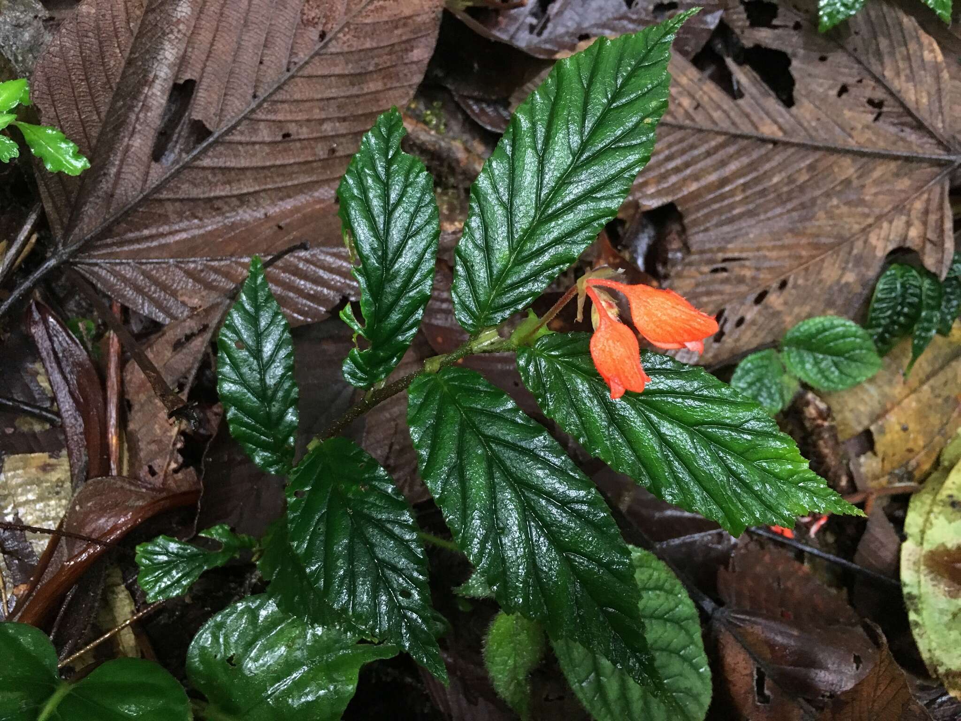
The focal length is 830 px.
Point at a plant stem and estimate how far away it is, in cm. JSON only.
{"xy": [429, 367], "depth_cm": 17.2}
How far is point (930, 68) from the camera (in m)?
0.29
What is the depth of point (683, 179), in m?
0.28
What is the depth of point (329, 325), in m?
0.24
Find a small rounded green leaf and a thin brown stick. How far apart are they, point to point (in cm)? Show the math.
Small rounded green leaf: pixel (259, 375), depth ≈ 19.3 cm
Thin brown stick: pixel (112, 393), depth ≈ 22.0 cm
Difference in the image plane ≈ 4.7 cm
Depth difference = 22.0 − 19.3 = 2.7 cm
Straight-line distance = √(difference in the image plane² + depth difference²) = √(4.7² + 2.7²) = 5.4 cm
